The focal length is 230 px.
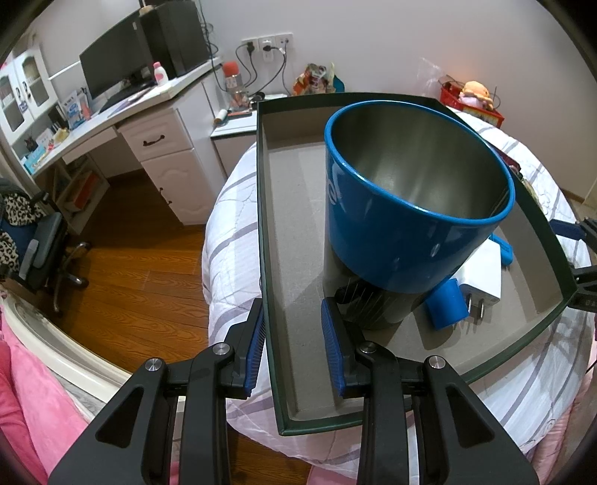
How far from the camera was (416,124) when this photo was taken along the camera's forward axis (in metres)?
0.07

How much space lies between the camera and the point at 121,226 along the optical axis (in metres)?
1.25

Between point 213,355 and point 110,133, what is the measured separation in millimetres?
1024

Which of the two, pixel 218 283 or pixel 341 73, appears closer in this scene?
pixel 218 283

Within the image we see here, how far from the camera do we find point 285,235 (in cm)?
17.9

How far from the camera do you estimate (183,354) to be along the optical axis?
773 millimetres

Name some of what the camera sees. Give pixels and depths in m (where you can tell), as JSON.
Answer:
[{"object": "cup", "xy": [405, 209], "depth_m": 0.042}, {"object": "tray", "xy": [267, 239]}]

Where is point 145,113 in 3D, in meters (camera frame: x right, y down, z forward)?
(-0.527, -0.472, 0.599)

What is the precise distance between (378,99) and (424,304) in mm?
229

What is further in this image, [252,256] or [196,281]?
[196,281]

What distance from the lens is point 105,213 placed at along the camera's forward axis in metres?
1.37

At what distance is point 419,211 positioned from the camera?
41mm

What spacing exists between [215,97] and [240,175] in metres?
0.91

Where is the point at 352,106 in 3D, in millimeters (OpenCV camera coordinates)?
(21, -49, 69)

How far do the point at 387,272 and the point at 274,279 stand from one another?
0.10 metres

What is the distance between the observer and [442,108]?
204mm

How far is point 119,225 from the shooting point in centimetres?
125.5

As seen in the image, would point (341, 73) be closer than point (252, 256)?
No
